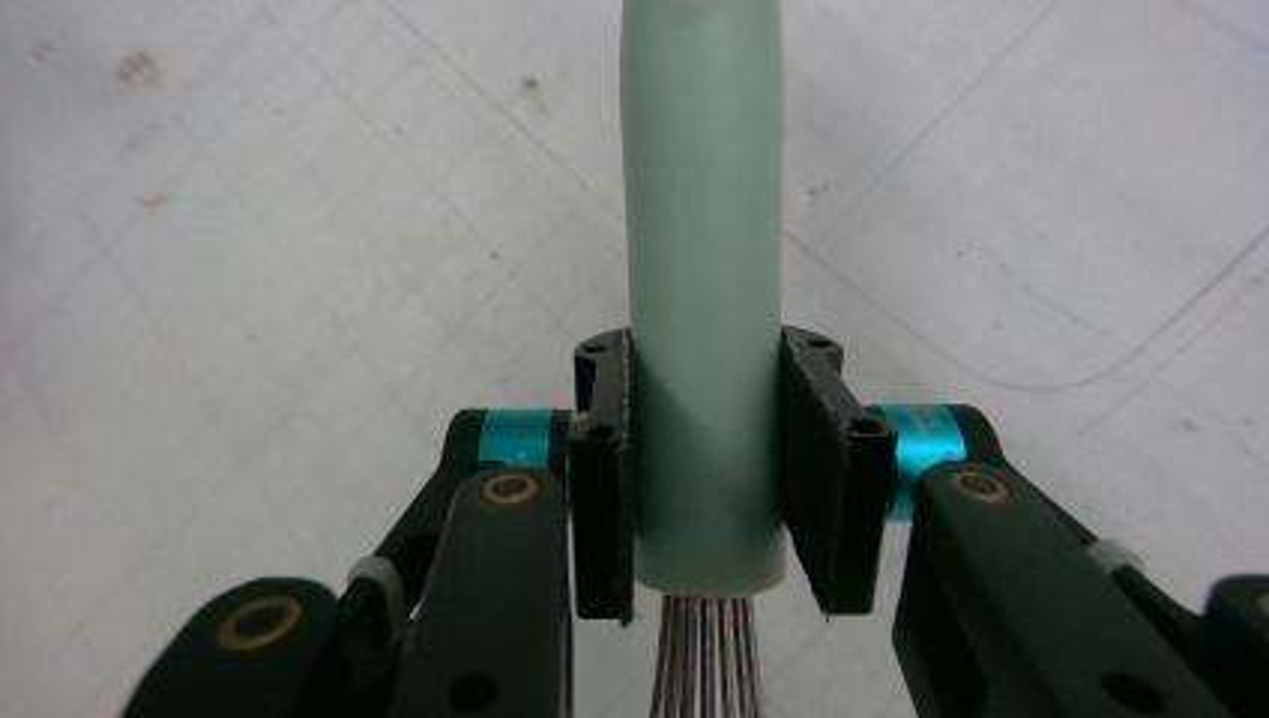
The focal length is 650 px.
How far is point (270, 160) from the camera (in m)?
0.209
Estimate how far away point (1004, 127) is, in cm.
15.4
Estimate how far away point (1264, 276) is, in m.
0.135
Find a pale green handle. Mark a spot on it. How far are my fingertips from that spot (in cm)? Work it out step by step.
Where the fingertips would meet: at (685, 396), depth ≈ 11.2 cm
Pale green handle: at (701, 133), depth ≈ 9.0 cm
Forward = object depth - fingertip depth = 9.0 - 11.2 = -2.2 cm
Right of the fingertips ≈ 0.1 cm
Down from the fingertips ≈ -3.8 cm
Straight-line distance = √(forward² + right² + down²) = √((-2.2)² + 0.1² + (-3.8)²) = 4.4 cm
